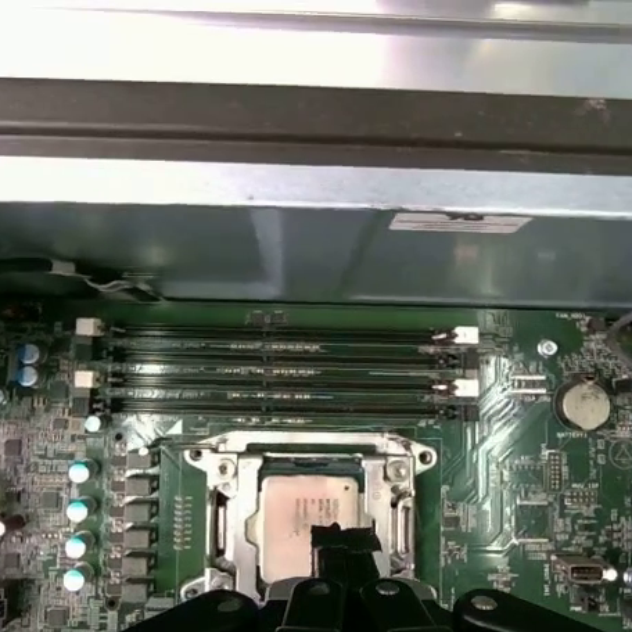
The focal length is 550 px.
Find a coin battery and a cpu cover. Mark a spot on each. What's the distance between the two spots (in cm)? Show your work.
Coin battery: at (584, 404), depth ≈ 22.4 cm
Cpu cover: at (229, 510), depth ≈ 21.6 cm
Gap across the image ≈ 15.0 cm
Depth gap = 22.4 - 21.6 = 0.8 cm
Distance = √(gap across the image² + depth gap²) = √(15.0² + 0.8²) = 15.0 cm
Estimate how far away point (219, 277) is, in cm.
19.2
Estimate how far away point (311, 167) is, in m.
0.082
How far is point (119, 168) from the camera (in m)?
0.081
